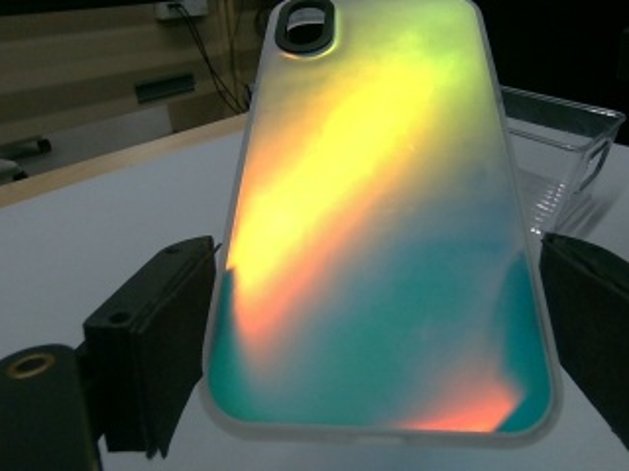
distance camera the spot at (256, 314)
Give it in cm.

Around 8.8 cm

Hey, which is nearer the camera, the spot at (317, 350) or the spot at (189, 112)?

The spot at (317, 350)

For this image, is the spot at (600, 224) less than 10 cm away from the camera? (yes/no)

No

